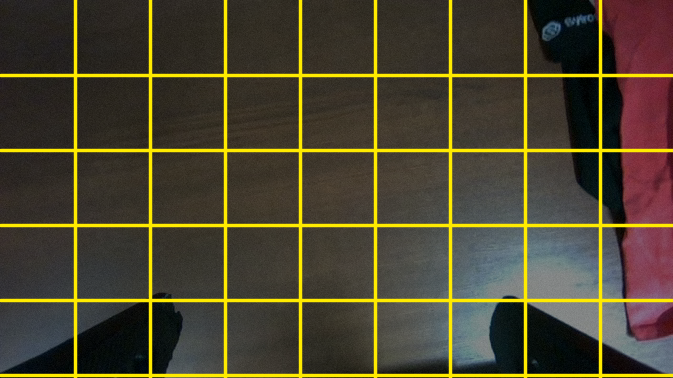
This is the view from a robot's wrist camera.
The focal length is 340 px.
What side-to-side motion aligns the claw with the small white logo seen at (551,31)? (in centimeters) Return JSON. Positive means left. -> {"left_cm": -23.8}
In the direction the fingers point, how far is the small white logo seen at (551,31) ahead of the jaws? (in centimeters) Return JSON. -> {"answer_cm": 34.0}
